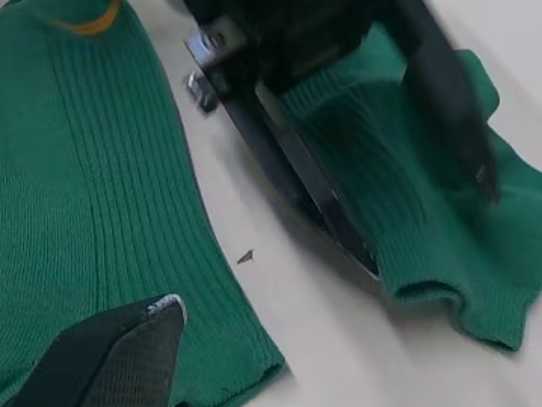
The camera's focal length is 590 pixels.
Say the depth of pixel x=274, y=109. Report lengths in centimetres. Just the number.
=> 19.9
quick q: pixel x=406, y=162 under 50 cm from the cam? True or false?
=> true
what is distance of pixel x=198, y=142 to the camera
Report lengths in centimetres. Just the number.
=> 23.4
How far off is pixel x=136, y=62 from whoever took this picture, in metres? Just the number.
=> 0.244
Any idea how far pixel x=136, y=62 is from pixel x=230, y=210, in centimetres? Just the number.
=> 7.4
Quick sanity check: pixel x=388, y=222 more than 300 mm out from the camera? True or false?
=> false
